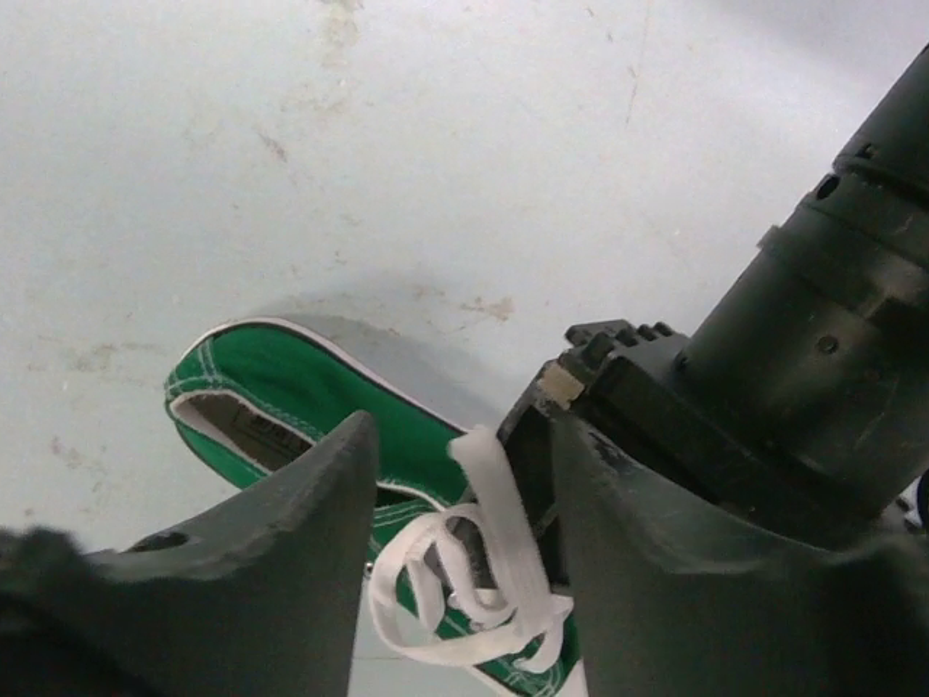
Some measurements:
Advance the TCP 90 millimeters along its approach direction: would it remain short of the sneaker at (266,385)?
no
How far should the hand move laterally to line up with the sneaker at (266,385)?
66 millimeters left
